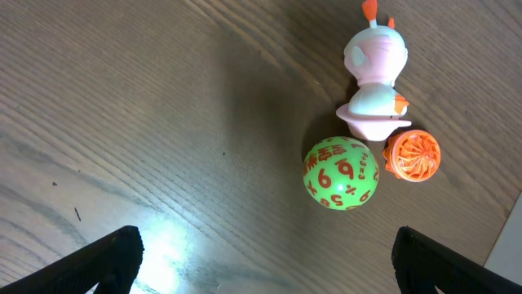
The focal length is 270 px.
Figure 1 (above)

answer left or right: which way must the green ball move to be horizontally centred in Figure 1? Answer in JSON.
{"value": "left"}

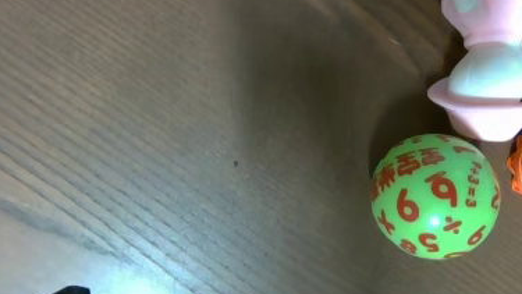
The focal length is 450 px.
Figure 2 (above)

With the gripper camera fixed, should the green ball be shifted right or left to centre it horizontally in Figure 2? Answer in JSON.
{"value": "left"}

